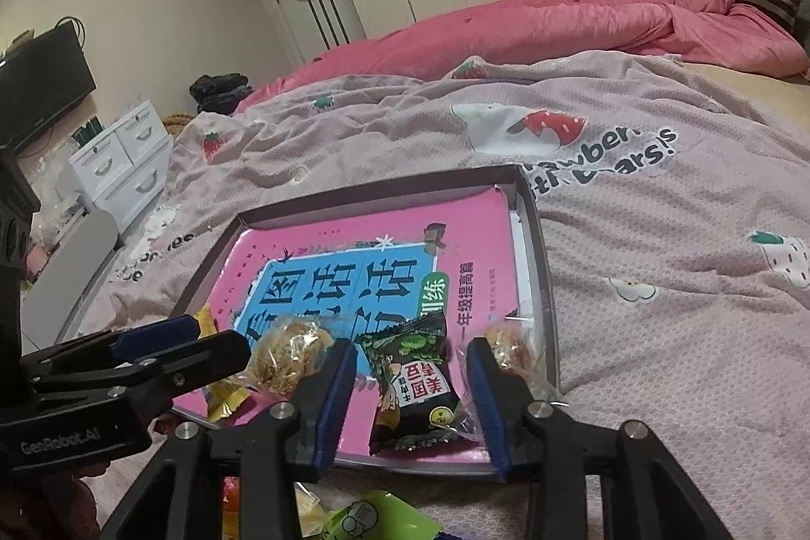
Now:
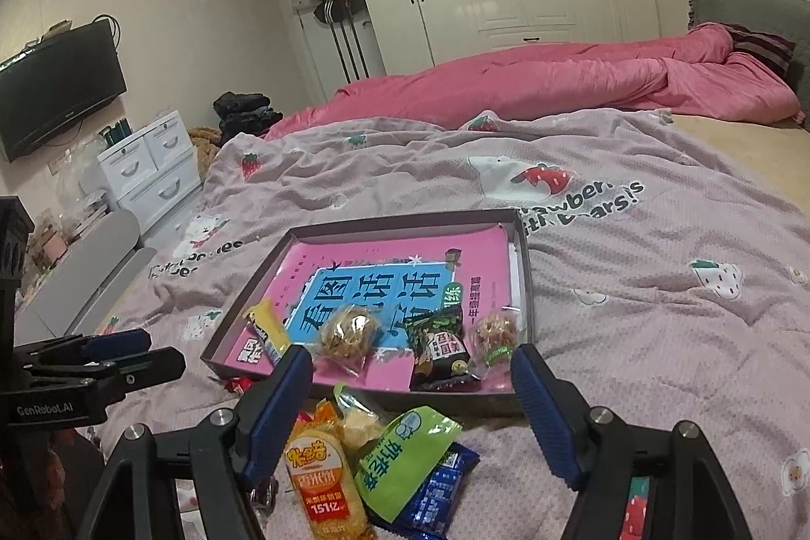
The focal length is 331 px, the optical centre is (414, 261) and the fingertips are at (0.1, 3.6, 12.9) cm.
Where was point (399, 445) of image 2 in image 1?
out of view
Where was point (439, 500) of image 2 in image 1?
out of view
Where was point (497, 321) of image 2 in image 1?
[499, 345]
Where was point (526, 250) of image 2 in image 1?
[535, 219]
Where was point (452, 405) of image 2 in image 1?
[429, 481]
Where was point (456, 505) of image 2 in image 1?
out of view
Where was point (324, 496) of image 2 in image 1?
out of view
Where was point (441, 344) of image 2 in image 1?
[411, 382]
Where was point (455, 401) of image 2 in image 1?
[432, 477]
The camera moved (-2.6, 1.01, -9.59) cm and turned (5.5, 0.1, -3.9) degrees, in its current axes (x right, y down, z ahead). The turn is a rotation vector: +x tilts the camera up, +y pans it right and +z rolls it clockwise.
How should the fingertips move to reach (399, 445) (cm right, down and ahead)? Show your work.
In image 1: out of view, so can't triangulate
Depth ≈ 18.1 cm
Right of the camera ≈ -0.9 cm
Down from the camera ≈ 11.3 cm
Offset = (right, down, depth) − fingertips = (-0.9, 11.3, 18.1) − (0.1, 3.6, 12.9) = (-1.0, 7.7, 5.2) cm
Would the fingertips close on that exact spot? no
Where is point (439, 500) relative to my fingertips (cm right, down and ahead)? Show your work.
In image 1: out of view, so can't triangulate
Depth ≈ 16.0 cm
Right of the camera ≈ 1.5 cm
Down from the camera ≈ 14.3 cm
Offset = (right, down, depth) − fingertips = (1.5, 14.3, 16.0) − (0.1, 3.6, 12.9) = (1.4, 10.7, 3.1) cm
Would the fingertips close on that exact spot? no
